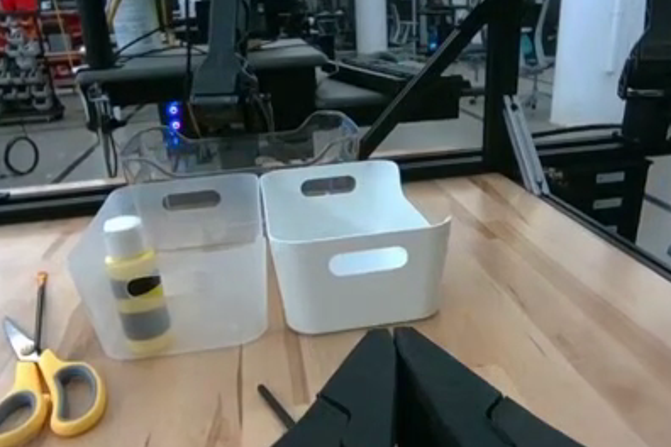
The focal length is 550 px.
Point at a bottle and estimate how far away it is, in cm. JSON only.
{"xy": [129, 254], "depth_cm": 37.3}
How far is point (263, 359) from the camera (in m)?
0.400
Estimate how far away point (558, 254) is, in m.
0.531
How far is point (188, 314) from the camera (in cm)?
40.0
